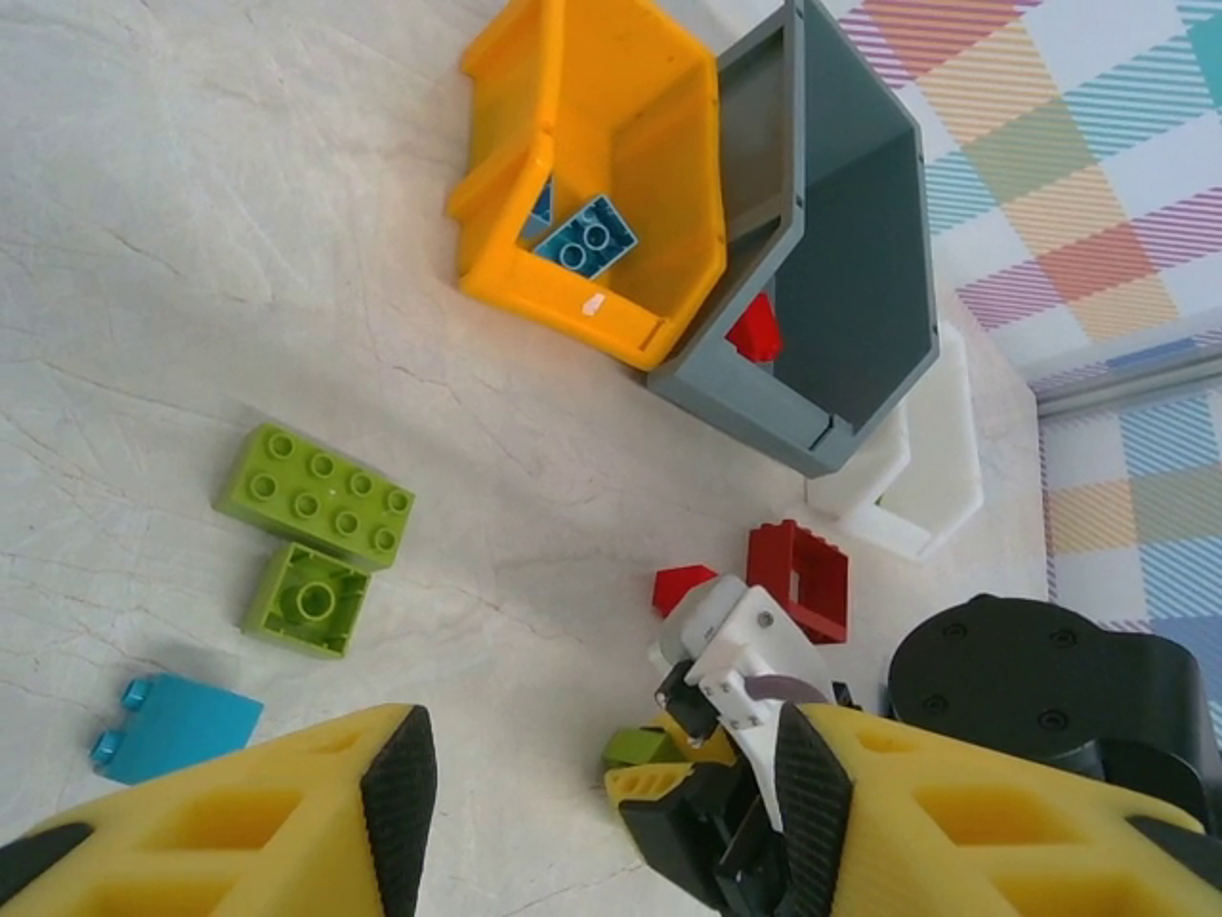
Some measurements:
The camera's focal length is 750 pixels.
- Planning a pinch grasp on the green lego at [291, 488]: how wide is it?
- Side to side, the width of the green lego at [291, 488] is about 3.3 centimeters.
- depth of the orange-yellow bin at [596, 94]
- From the viewpoint of this photo, the orange-yellow bin at [596, 94] is 43.1 centimeters away.
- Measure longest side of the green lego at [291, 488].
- The overall length of the green lego at [291, 488] works out to 6.5 centimeters.
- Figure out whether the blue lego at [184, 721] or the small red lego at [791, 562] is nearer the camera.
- Comparing the small red lego at [791, 562] and the blue lego at [184, 721], the smaller distance from the camera belongs to the blue lego.
